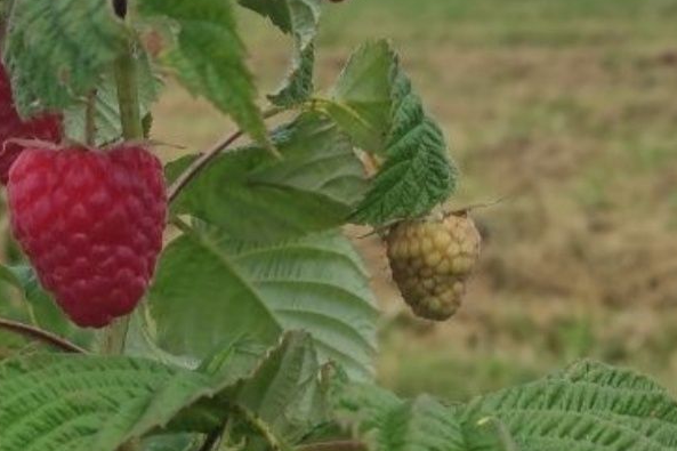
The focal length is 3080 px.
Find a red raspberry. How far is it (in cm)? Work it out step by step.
Location: (90, 226)
Edges: (69, 146), (113, 321)
Size in pixels = sqrt((113 - 69)^2 + (321 - 146)^2) = 180 px
Actual size: about 2.7 cm
Depth = focal length * actual size / size in pixels = 3080 * 2.7 / 180 = 46.2 cm
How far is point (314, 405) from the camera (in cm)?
47.4
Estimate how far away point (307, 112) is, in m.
0.501
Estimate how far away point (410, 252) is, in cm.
49.8
